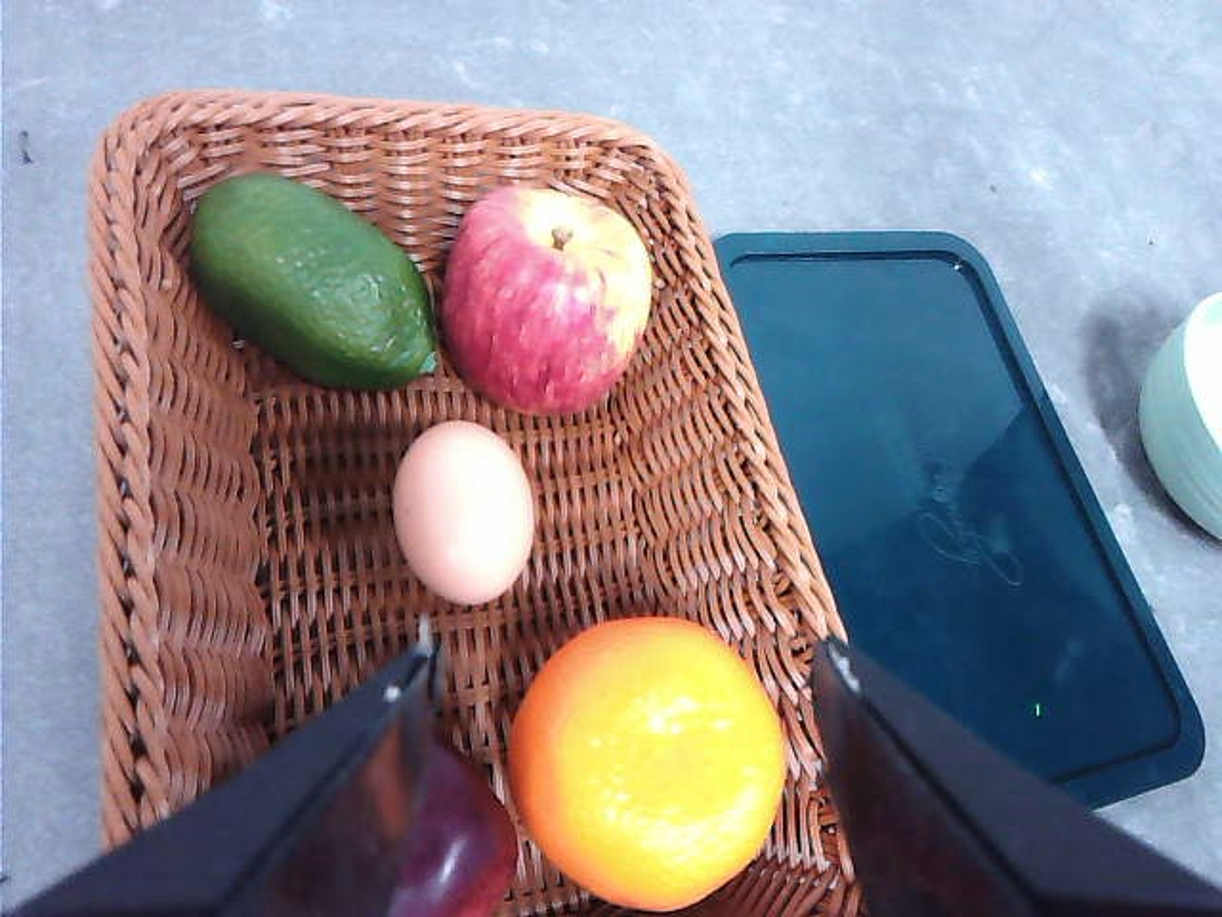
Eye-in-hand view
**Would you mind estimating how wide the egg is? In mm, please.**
43

